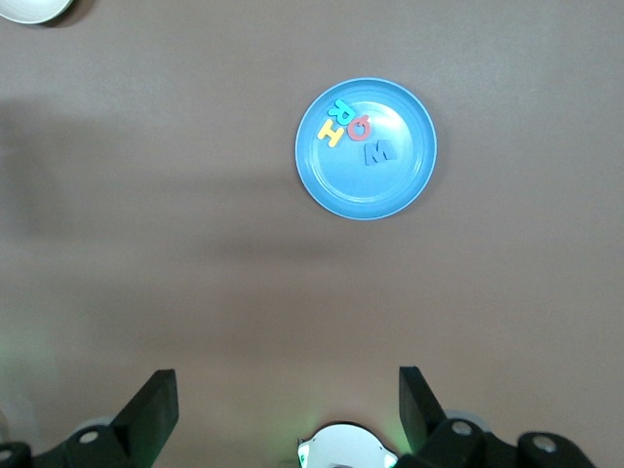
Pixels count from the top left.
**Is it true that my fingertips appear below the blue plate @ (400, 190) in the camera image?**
Yes

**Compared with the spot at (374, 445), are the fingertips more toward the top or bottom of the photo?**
Top

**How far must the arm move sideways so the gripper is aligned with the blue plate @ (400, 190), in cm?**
Right by 13.9 cm

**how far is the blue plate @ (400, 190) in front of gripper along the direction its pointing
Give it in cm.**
About 39.4 cm

